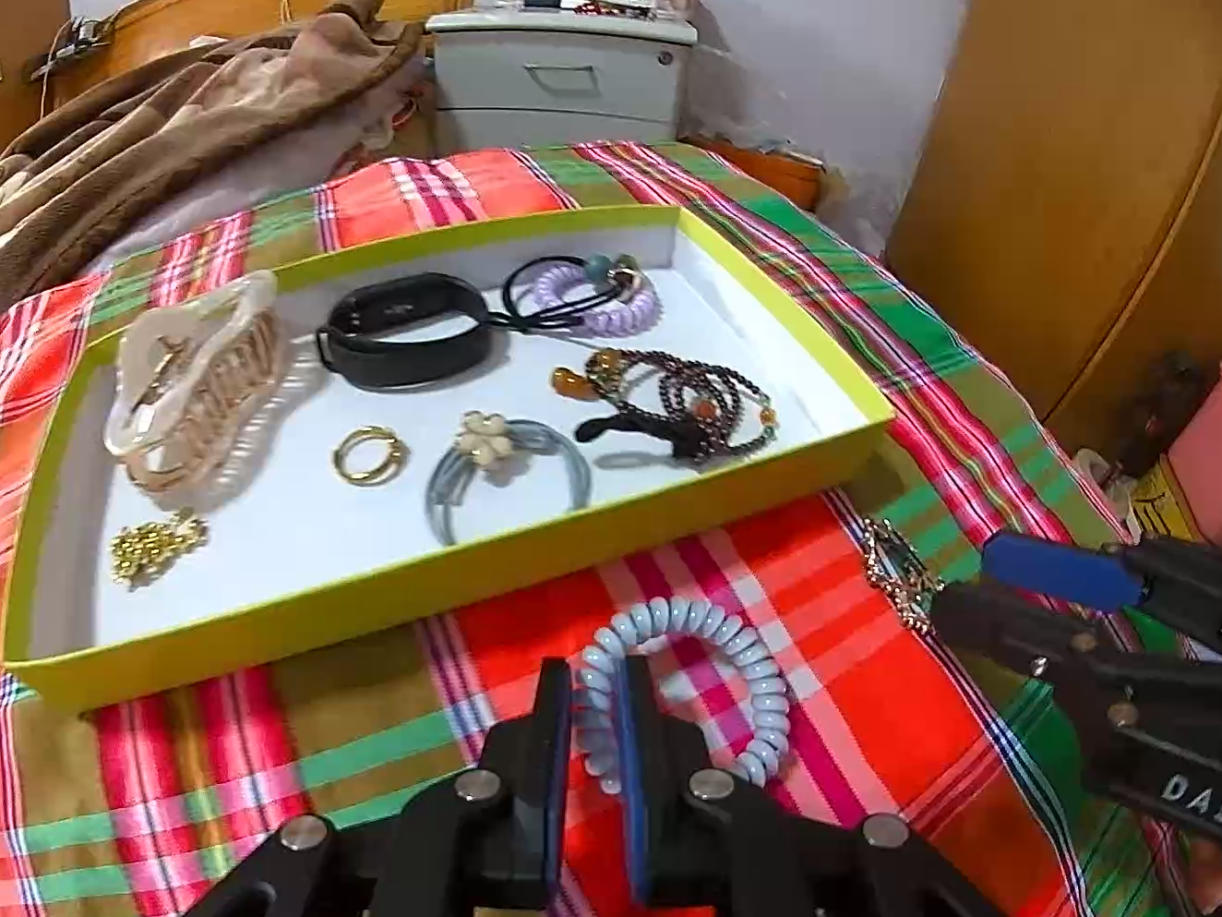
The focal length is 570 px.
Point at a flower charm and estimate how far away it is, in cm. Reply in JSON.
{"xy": [484, 440], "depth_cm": 16.2}
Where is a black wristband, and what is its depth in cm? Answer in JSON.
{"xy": [416, 298], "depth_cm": 20.6}
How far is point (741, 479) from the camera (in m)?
0.148
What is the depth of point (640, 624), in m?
0.138
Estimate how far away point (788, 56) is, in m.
0.871
